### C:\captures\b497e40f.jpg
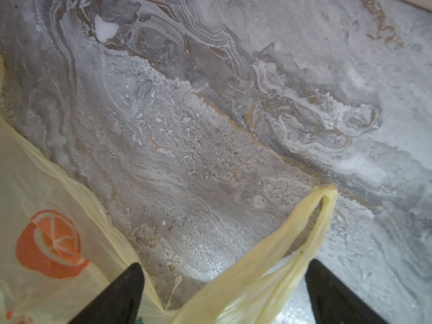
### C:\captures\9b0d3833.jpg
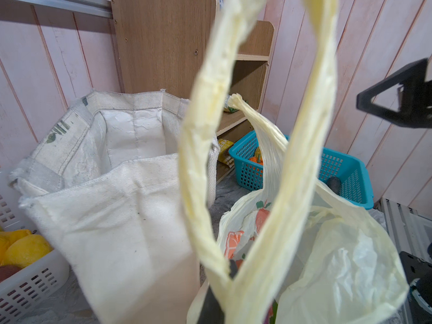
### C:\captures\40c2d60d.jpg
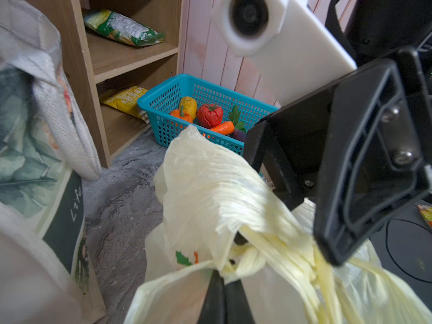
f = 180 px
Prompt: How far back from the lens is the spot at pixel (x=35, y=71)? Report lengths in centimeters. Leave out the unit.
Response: 12.3

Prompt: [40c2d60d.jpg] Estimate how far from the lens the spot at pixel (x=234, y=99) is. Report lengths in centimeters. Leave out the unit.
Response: 57.0

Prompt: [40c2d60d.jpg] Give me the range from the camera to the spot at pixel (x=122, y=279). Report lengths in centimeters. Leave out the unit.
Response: 25.7

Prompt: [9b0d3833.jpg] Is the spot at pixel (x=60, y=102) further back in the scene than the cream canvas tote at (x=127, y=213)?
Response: yes

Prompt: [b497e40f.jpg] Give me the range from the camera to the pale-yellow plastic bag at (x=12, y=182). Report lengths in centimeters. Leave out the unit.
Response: 15.1

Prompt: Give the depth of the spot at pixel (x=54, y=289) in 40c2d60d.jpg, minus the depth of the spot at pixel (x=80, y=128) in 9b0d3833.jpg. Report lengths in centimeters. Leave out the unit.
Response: -9.0

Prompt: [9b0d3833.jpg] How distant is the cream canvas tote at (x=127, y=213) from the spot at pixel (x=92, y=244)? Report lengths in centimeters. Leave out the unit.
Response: 3.3

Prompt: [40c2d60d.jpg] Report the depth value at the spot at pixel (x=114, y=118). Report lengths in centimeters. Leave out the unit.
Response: 47.7

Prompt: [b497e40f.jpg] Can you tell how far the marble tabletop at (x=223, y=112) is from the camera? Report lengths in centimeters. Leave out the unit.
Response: 14.3

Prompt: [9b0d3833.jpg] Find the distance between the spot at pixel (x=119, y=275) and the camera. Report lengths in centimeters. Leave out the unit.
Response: 18.4

